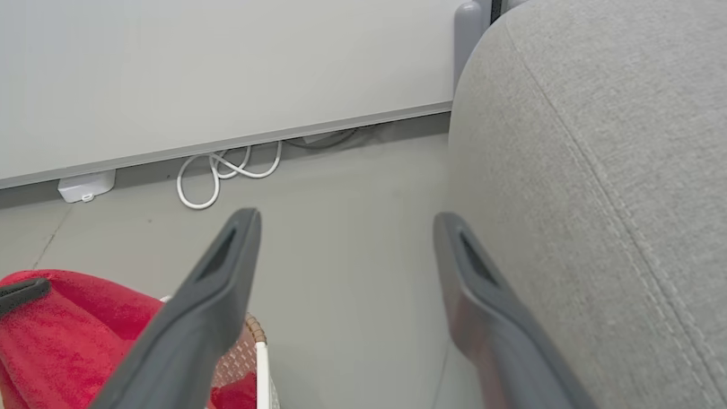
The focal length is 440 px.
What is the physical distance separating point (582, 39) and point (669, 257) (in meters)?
0.182

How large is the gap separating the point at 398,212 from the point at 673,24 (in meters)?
0.454

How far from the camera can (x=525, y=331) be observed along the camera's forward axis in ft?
0.238

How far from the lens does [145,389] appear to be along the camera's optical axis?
2.47 inches

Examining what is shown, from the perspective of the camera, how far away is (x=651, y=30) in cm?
28.0

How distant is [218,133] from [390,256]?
14.31 inches

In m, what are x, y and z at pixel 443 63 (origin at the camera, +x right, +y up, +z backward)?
(0.127, 0.225, -0.698)

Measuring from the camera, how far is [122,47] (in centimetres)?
61.7

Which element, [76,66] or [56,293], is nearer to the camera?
[56,293]

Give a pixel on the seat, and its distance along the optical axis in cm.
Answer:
[722, 195], 18.6 cm

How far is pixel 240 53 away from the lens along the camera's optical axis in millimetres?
646

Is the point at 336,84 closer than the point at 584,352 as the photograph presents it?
No

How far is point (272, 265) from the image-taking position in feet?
2.106

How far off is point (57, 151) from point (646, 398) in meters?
0.858

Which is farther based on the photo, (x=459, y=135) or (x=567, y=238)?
(x=459, y=135)

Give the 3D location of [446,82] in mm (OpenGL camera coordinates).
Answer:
(135, 202, -721)

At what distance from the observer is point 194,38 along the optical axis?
0.621 meters

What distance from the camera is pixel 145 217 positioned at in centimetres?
74.9
